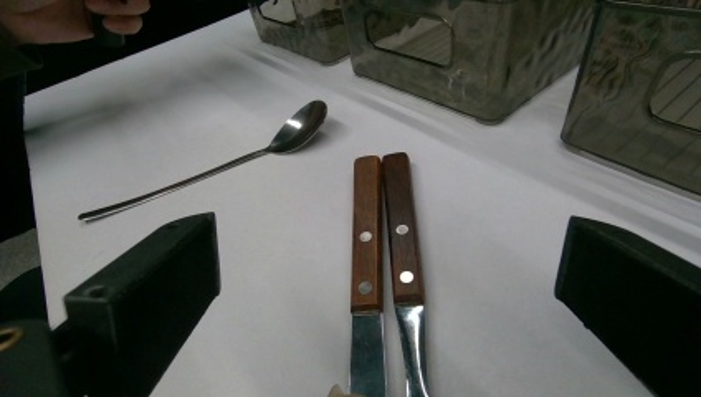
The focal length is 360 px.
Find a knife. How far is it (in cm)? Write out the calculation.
Pixel: (405, 258)
Edges: (393, 276), (421, 273)
Size in pixels = sqrt((421 - 393)^2 + (276 - 273)^2) = 28 px
Actual size ≈ 1.2 cm
Depth = focal length * actual size / size in pixels = 360 * 1.2 / 28 = 15.4 cm
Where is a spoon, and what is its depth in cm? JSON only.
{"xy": [300, 128], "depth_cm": 24.6}
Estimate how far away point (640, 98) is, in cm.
16.0
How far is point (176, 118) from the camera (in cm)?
33.1
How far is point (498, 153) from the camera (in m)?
0.211
